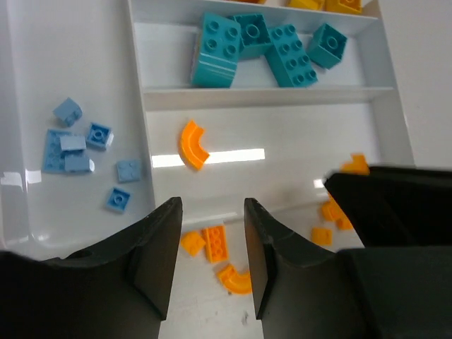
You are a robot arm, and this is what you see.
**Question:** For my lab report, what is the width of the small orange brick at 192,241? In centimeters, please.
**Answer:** 1.6 cm.

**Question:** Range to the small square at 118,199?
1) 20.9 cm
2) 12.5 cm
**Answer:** 1

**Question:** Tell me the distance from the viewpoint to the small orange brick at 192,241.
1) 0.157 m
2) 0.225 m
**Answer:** 2

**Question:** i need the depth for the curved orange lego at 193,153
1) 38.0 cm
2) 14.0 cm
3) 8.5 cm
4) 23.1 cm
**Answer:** 4

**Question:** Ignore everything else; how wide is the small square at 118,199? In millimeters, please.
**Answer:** 15 mm.

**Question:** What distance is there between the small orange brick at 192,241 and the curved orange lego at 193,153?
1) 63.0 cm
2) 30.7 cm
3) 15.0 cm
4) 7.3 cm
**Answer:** 4

